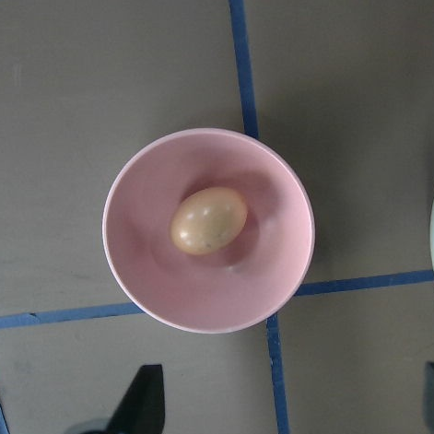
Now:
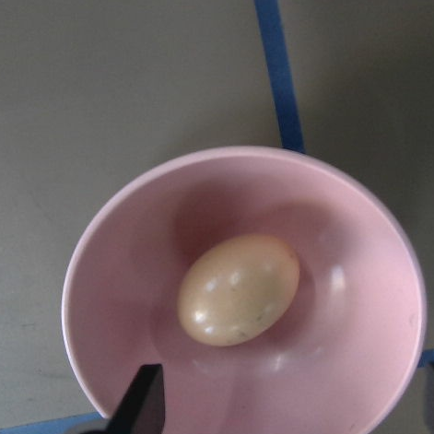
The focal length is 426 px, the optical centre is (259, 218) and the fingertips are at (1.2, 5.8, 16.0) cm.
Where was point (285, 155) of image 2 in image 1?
[247, 138]
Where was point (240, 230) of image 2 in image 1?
[215, 187]
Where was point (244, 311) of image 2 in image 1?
[210, 232]
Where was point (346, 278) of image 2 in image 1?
[276, 224]
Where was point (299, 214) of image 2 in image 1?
[252, 178]
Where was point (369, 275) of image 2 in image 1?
[288, 219]
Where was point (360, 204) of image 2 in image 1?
[287, 176]
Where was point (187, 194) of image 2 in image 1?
[184, 156]
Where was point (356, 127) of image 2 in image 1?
[291, 129]
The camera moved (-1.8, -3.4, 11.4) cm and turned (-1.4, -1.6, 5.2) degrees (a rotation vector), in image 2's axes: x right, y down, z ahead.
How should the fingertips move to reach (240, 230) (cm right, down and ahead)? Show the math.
Match in image 1: (215, 187)
Lens distortion: small
Corrected for the turn = (215, 187) rotated by (1.4, 1.6, -5.2) degrees = (224, 180)
Parallax in y = 180 - 230 = -50 px
Pixels from centre = 180 - 218 = -38 px
Depth = (focal length * move down - pixels from centre * move ahead) / parallax = (426 * (-3.4) - (-38) * 11.4) / (-50) = (-1448.4 - (-433.2)) / (-50) = -1015.2 / (-50) = 20.3 cm
Right of the camera = (x - centre x) * depth / focal length = (240 - 259) * 20.3 / 426 = -0.9 cm
Down from the camera = (y - centre y) * depth / focal length = (230 - 218) * 20.3 / 426 = 0.6 cm
From the fingertips = (right, down, depth) - fingertips = (-0.9, 0.6, 20.3) - (1.2, 5.8, 16.0) = (-2.1, -5.2, 4.3) cm
Between the fingers? no
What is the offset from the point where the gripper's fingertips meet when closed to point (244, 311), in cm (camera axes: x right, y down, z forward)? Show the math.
Match in image 1: (210, 232)
Lens distortion: small
Corrected for the turn = (210, 232) rotated by (1.4, 1.6, -5.2) degrees = (223, 225)
Parallax in y = 225 - 311 = -86 px
Pixels from centre = 225 - 218 = 7 px
Depth = (focal length * move down - pixels from centre * move ahead) / parallax = (426 * (-3.4) - 7 * 11.4) / (-86) = (-1448.4 - 79.8) / (-86) = -1528.2 / (-86) = 17.8 cm
Right of the camera = (x - centre x) * depth / focal length = (244 - 259) * 17.8 / 426 = -0.6 cm
Down from the camera = (y - centre y) * depth / focal length = (311 - 218) * 17.8 / 426 = 3.9 cm
From the fingertips = (right, down, depth) - fingertips = (-0.6, 3.9, 17.8) - (1.2, 5.8, 16.0) = (-1.8, -1.9, 1.8) cm
Between the fingers? no
